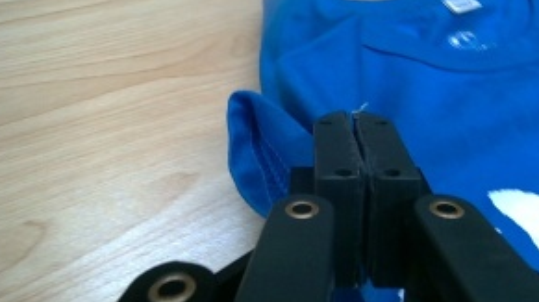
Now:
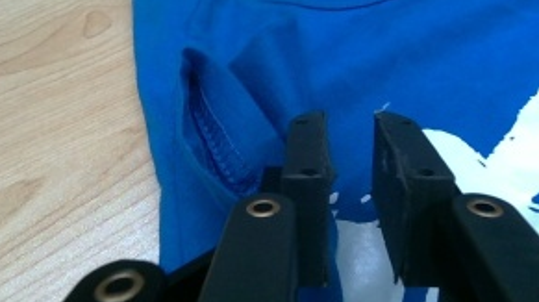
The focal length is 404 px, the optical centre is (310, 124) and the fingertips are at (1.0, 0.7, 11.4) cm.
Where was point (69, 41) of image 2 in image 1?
[219, 57]
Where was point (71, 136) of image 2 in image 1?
[222, 141]
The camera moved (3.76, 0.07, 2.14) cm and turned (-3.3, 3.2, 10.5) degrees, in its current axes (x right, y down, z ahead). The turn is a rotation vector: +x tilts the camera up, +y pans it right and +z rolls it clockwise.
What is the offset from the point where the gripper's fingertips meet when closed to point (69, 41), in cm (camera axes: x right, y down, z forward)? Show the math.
In image 1: (219, 57)
Lens distortion: small
With the camera's turn undone = (219, 57) rotated by (3.3, -3.2, -10.5) degrees = (181, 52)
Parallax in x = 181 − 69 = 112 px
Pixels from centre = 181 − 310 = -129 px
Depth = (focal length × move right − pixels from centre × move ahead) ÷ parallax = (404 × 3.76 − (-129) × 2.14) ÷ 112 = (1519.04 − (-276.06)) ÷ 112 = 1795.1 ÷ 112 = 16.0 cm
Right of the camera = (x − centre x) × depth ÷ focal length = (69 − 310) × 16.0 ÷ 404 = -9.5 cm
Down from the camera = (y − centre y) × depth ÷ focal length = (41 − 124) × 16.0 ÷ 404 = -3.3 cm
From the fingertips = (right, down, depth) − fingertips = (-9.5, -3.3, 16.0) − (1.0, 0.7, 11.4) = (-10.5, -4.0, 4.6) cm
Is that point where the fingertips would close? no
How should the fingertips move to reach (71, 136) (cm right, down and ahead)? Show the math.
In image 1: (222, 141)
Lens distortion: small
With the camera's turn undone = (222, 141) rotated by (3.3, -3.2, -10.5) degrees = (201, 136)
Parallax in x = 201 − 71 = 130 px
Pixels from centre = 201 − 310 = -109 px
Depth = (focal length × move right − pixels from centre × move ahead) ÷ parallax = (404 × 3.76 − (-109) × 2.14) ÷ 130 = (1519.04 − (-233.26)) ÷ 130 = 1752.3 ÷ 130 = 13.5 cm
Right of the camera = (x − centre x) × depth ÷ focal length = (71 − 310) × 13.5 ÷ 404 = -8.0 cm
Down from the camera = (y − centre y) × depth ÷ focal length = (136 − 124) × 13.5 ÷ 404 = 0.4 cm
From the fingertips = (right, down, depth) − fingertips = (-8.0, 0.4, 13.5) − (1.0, 0.7, 11.4) = (-9.0, -0.3, 2.1) cm
Is that point where the fingertips would close? no
